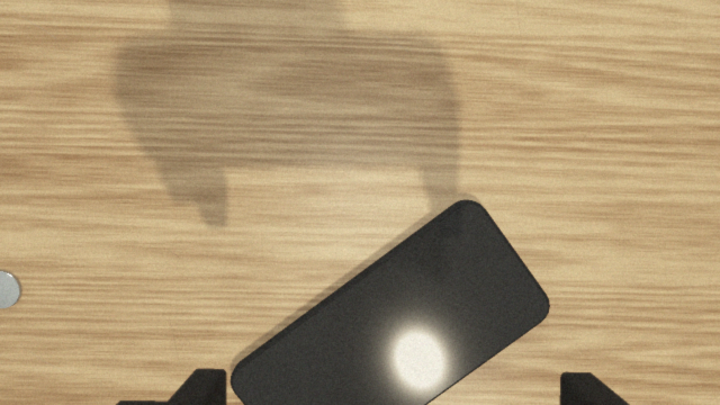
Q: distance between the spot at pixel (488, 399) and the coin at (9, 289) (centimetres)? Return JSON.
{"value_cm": 25.7}
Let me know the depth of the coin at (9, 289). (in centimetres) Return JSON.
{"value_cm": 21.4}
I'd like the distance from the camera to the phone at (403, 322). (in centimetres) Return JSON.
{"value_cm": 21.7}
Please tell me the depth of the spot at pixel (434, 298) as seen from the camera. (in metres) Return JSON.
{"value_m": 0.216}
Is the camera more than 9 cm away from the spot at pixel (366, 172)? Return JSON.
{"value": true}
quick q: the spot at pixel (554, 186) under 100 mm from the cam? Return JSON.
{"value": false}
